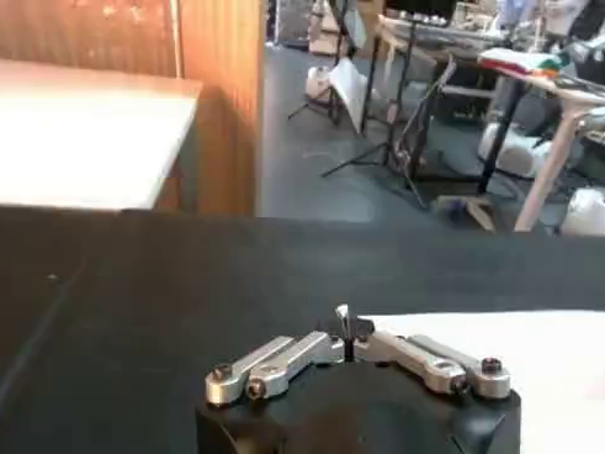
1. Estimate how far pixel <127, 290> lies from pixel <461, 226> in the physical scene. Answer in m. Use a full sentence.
A string stretched from pixel <461, 226> to pixel <127, 290> would measure 2.080 metres.
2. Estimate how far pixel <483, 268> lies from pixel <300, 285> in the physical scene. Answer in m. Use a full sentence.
A string stretched from pixel <300, 285> to pixel <483, 268> would measure 0.209 metres.
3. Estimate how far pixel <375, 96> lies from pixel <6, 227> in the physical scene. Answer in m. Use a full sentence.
A string stretched from pixel <6, 227> to pixel <375, 96> would measure 3.407 metres.
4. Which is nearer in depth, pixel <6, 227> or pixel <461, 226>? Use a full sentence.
When pixel <6, 227> and pixel <461, 226> are compared by distance to the camera, the closer is pixel <6, 227>.
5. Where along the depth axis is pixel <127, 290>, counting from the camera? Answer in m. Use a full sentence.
The distance from the camera to pixel <127, 290> comes out to 0.363 metres.
